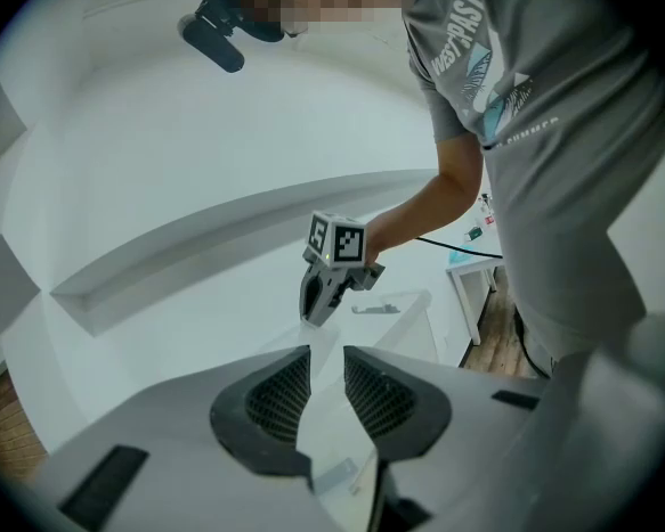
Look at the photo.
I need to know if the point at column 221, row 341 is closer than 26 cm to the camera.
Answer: no
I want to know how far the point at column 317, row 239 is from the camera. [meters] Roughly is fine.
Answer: About 0.25 m from the camera.
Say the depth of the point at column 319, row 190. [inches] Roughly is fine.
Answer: Around 26 in.
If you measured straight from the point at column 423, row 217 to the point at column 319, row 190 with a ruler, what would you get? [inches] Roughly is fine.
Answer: Somewhere around 19 in.
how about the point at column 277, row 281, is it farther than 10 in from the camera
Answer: yes
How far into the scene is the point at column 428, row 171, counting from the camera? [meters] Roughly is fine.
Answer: That's 1.11 m.
